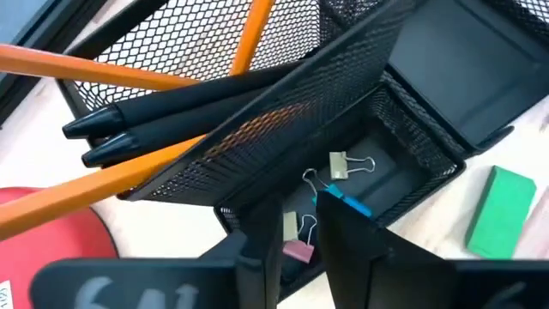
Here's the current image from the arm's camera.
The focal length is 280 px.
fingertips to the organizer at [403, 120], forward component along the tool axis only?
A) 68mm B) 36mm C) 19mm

B

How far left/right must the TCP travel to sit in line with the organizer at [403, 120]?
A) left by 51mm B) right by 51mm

B

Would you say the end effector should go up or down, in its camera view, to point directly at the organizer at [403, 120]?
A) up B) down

A

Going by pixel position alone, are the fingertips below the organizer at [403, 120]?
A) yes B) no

A

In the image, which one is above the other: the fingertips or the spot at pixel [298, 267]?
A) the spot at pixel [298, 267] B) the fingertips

B

